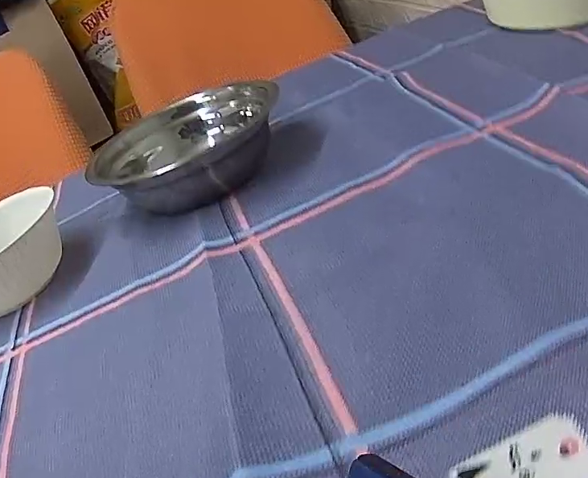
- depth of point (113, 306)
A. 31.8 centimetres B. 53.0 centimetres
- A
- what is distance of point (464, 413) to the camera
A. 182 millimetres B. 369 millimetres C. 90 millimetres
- A
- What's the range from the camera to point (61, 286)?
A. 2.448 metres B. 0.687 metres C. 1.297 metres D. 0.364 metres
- D
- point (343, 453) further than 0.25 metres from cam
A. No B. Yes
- A
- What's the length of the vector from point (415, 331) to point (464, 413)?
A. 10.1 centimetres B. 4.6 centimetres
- B
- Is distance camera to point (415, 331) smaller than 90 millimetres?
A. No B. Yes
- A
